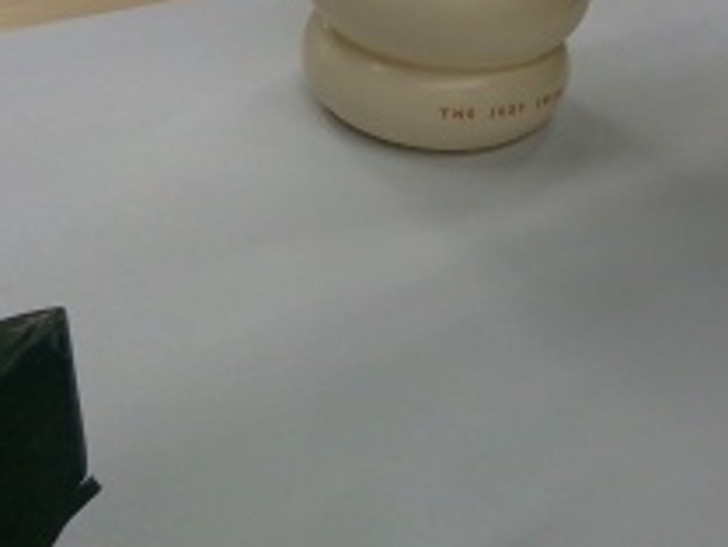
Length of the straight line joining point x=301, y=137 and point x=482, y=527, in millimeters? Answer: 164 millimeters
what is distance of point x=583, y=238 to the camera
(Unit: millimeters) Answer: 248 millimeters
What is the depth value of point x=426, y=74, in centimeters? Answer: 24.9 centimeters
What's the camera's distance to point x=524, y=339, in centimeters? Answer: 21.3 centimeters
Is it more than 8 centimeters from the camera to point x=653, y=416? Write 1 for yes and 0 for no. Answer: 1
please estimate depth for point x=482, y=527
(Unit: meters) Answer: 0.169 meters
